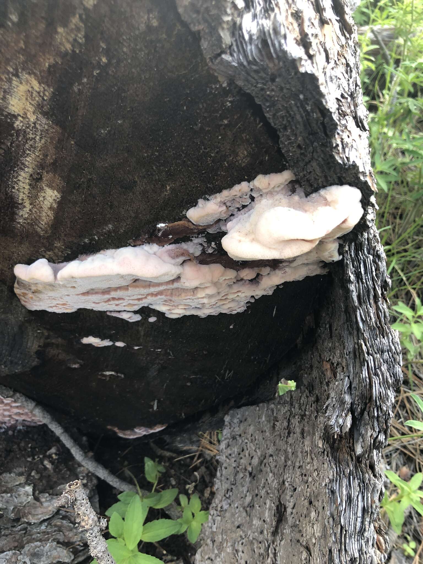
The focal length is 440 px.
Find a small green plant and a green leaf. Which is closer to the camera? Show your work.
Small green plant: at (192, 516), depth ≈ 43.1 cm
Green leaf: at (133, 522), depth ≈ 34.3 cm
Compare the depths: 34.3 < 43.1
Closer: green leaf
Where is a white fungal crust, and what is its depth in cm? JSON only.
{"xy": [192, 281], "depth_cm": 26.6}
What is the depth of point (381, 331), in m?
0.275
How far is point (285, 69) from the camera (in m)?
0.195
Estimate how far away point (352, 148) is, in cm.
21.7
